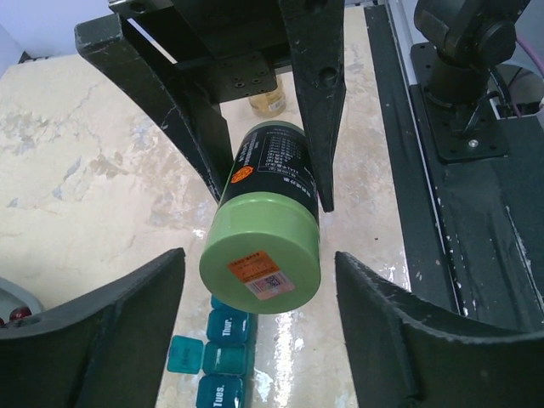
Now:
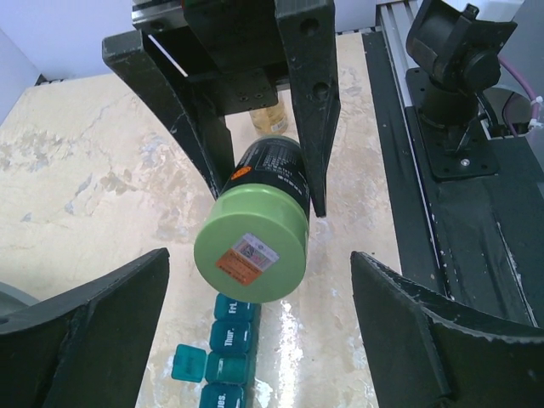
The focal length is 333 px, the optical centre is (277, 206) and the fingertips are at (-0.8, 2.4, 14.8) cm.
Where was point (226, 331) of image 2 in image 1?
[224, 321]
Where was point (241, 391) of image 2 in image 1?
[240, 382]
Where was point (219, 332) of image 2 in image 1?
[217, 322]
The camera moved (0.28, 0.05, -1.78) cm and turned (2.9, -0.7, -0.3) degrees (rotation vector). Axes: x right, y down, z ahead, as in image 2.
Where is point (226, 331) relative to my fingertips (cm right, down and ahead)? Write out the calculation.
Match in image 1: (224, 321)
Lens distortion: small
With the camera's turn undone = (224, 321) rotated by (-2.9, 0.7, 0.3) degrees = (227, 340)
Shift in y = 340 − 331 = 9 px, too small to triangulate
Depth ≈ 31.9 cm
Right of the camera = (x − centre x) × depth / focal length = (226 − 277) × 31.9 / 333 = -4.9 cm
Down from the camera = (y − centre y) × depth / focal length = (331 − 206) × 31.9 / 333 = 12.0 cm
From the fingertips = (right, down, depth) − fingertips = (-4.9, 12.0, 31.9) − (-0.8, 2.4, 14.8) = (-4.1, 9.6, 17.1) cm
Is that point where the fingertips would close? no
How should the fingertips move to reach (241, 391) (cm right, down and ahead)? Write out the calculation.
Match in image 1: (240, 382)
Lens distortion: small
With the camera's turn undone = (240, 382) rotated by (-2.9, 0.7, 0.3) degrees = (242, 404)
Shift in y = 404 − 391 = 13 px
Pixels from centre = 404 − 206 = 198 px
Depth = (focal length × move down − pixels from centre × move ahead) / shift = (333 × 0.05 − 198 × (-1.78)) / 13 = (16.65 − (-352.44)) / 13 = 369.09 / 13 = 28.4 cm
Right of the camera ≈ -3.1 cm
Down from the camera ≈ 16.0 cm
From the fingertips = (right, down, depth) − fingertips = (-3.1, 16.0, 28.4) − (-0.8, 2.4, 14.8) = (-2.3, 13.6, 13.6) cm
Is that point where the fingertips would close? no
